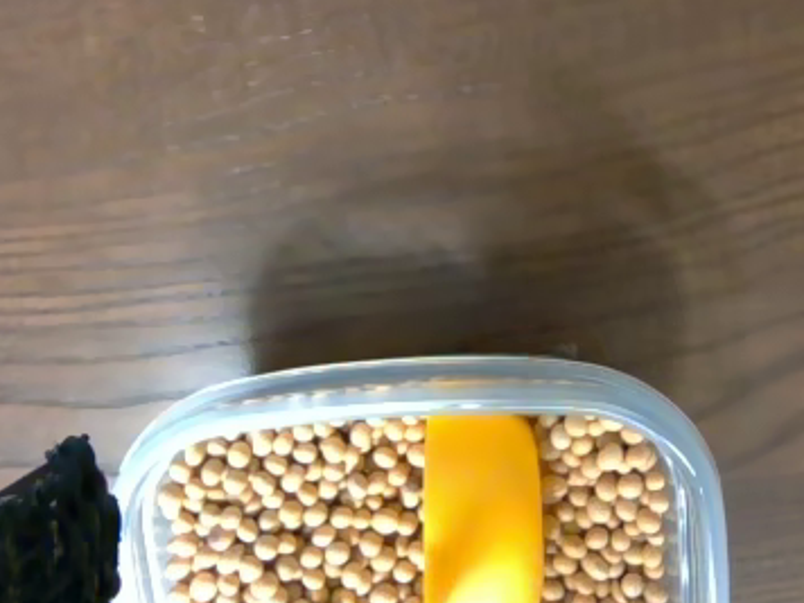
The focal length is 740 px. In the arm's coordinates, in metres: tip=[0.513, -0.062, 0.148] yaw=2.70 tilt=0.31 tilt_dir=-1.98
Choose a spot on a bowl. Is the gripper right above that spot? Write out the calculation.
Bowl: pixel (448, 385)
Going straight down, the gripper lands at: (457, 272)
Gap right in the picture ≈ -0.002 m
Gap up in the picture ≈ -0.015 m
Picture right, in the arm's axes = (cos(yaw), sin(yaw)) = (cos(2.70), sin(2.70)) = (-0.904, 0.427)
Picture up, in the arm's axes = (-sin(yaw), cos(yaw)) = (-0.427, -0.904)
Move = gap right · picture right + gap up · picture up = -0.002 · (-0.904, 0.427) + (-0.015) · (-0.427, -0.904) = (0.008, 0.013) m
Target = tip + move = (0.513, -0.062) + (0.008, 0.013) = (0.521, -0.049) m
Length of the move = √(0.008² + 0.013²) = 0.015 m
Lined up (within 0.02 m)? 0.015 < 0.02, so yes
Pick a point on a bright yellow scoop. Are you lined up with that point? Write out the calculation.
Bright yellow scoop: pixel (484, 475)
Going straight down, the gripper lands at: (457, 272)
Gap right in the picture ≈ 0.008 m
Gap up in the picture ≈ -0.040 m
Picture right, in the arm's axes = (cos(yaw), sin(yaw)) = (cos(2.70), sin(2.70)) = (-0.904, 0.427)
Picture up, in the arm's axes = (-sin(yaw), cos(yaw)) = (-0.427, -0.904)
Move = gap right · picture right + gap up · picture up = 0.008 · (-0.904, 0.427) + (-0.040) · (-0.427, -0.904) = (0.010, 0.040) m
Target = tip + move = (0.513, -0.062) + (0.010, 0.040) = (0.523, -0.022) m
Length of the move = √(0.010² + 0.040²) = 0.041 m
Lined up (within 0.02 m)? 0.041 ≥ 0.02, so no
